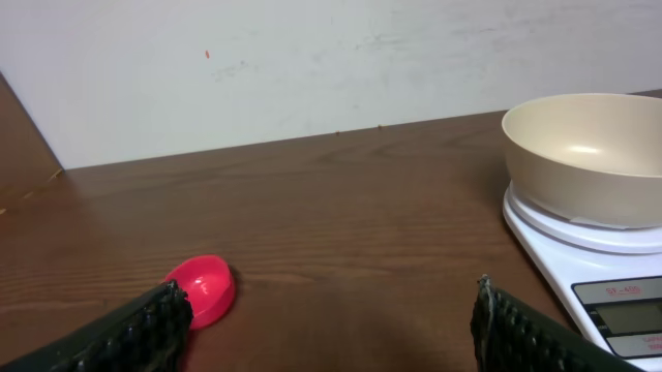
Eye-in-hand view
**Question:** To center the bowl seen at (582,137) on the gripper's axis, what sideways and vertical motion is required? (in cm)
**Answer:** 26.3 cm to the right / 3.6 cm down

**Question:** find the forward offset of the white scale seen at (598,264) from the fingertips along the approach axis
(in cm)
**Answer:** Around 13.9 cm

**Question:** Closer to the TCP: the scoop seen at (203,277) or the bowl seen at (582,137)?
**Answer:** The scoop

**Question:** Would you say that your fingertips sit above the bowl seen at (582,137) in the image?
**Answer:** No

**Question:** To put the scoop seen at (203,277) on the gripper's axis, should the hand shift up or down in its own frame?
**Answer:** Down

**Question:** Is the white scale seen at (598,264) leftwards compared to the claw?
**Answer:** No

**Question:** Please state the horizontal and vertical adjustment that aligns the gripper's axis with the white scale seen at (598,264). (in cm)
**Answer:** 20.9 cm to the right / 9.8 cm down

